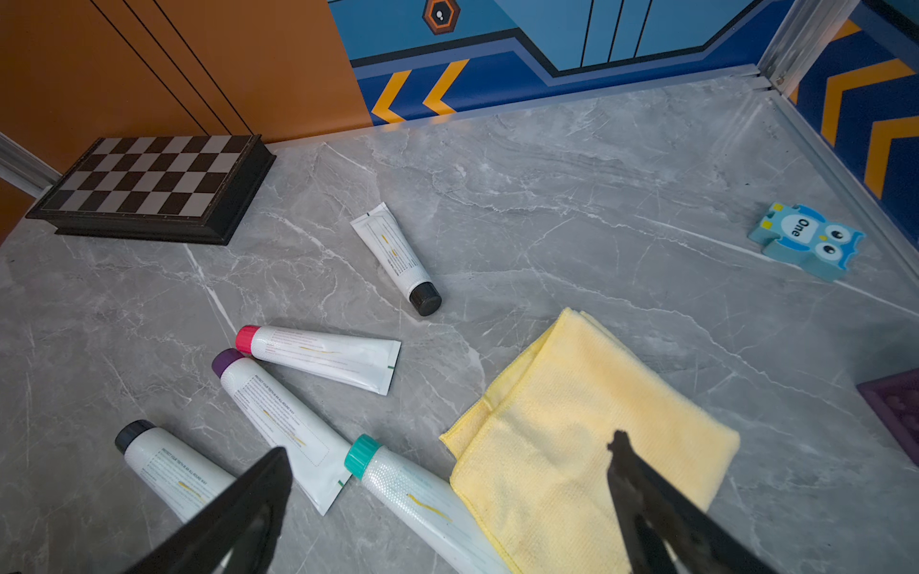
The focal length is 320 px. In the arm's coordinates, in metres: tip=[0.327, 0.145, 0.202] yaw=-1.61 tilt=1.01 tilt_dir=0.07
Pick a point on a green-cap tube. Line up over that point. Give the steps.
Green-cap tube: at (422, 498)
Spot straight below the gripper: (489, 477)
Gap right in the image ≈ -0.051 m
Gap up in the image ≈ -0.013 m
Image right, in the arm's axes = (cos(yaw), sin(yaw)) = (cos(-1.61), sin(-1.61)) = (-0.039, -0.999)
Image up, in the arm's axes = (-sin(yaw), cos(yaw)) = (0.999, -0.039)
Move = gap right * image right + gap up * image up = -0.051 * (-0.039, -0.999) + (-0.013) * (0.999, -0.039) = (-0.011, 0.051) m
Goal = tip + move = (0.327, 0.145) + (-0.011, 0.051) = (0.316, 0.196) m
Length of the move = sqrt((-0.011)^2 + 0.051^2) = 0.052 m
Already lined up (within 0.02 m)? 0.052 >= 0.02, so no
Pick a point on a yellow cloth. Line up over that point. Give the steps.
Yellow cloth: at (587, 423)
Spot straight below the gripper: (489, 477)
Gap right in the image ≈ 0.079 m
Gap up in the image ≈ 0.036 m
Image right, in the arm's axes = (cos(yaw), sin(yaw)) = (cos(-1.61), sin(-1.61)) = (-0.039, -0.999)
Image up, in the arm's axes = (-sin(yaw), cos(yaw)) = (0.999, -0.039)
Move = gap right * image right + gap up * image up = 0.079 * (-0.039, -0.999) + 0.036 * (0.999, -0.039) = (0.033, -0.080) m
Goal = tip + move = (0.327, 0.145) + (0.033, -0.080) = (0.360, 0.065) m
Length of the move = sqrt(0.033^2 + (-0.080)^2) = 0.087 m
Already lined up (within 0.02 m)? 0.087 >= 0.02, so no
